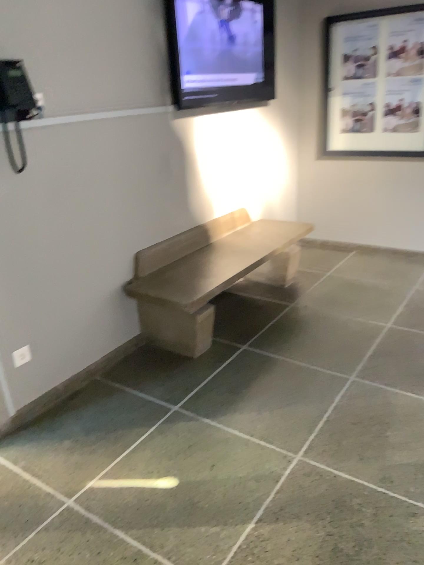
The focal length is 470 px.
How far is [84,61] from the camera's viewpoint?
93.7 inches

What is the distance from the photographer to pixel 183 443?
7.16ft

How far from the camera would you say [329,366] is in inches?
106

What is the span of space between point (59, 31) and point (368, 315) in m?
2.50

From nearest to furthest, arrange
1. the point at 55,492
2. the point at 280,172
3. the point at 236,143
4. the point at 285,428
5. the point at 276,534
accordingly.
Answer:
the point at 276,534
the point at 55,492
the point at 285,428
the point at 236,143
the point at 280,172

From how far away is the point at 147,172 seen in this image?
115 inches

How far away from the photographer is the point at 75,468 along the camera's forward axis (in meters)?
2.08

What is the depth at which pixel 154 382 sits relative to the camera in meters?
2.66

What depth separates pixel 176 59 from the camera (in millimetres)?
2850

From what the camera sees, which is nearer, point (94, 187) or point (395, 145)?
point (94, 187)

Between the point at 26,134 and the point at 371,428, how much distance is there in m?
2.10

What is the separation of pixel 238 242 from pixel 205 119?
2.94ft

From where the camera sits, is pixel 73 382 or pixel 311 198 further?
pixel 311 198

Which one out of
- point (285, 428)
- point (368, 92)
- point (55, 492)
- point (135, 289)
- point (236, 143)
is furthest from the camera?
point (368, 92)

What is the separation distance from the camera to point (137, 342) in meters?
3.02

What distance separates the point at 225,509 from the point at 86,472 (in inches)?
25.2

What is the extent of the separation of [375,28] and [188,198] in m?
2.09

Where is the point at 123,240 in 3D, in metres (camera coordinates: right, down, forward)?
(-0.54, -0.24, 2.84)

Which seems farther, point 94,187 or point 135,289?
point 135,289

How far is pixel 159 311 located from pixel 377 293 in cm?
173

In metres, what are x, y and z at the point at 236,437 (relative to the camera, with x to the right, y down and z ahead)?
(0.11, 0.73, 2.20)

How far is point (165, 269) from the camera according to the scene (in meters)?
3.06

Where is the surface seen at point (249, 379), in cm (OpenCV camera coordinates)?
(20, 55, 263)
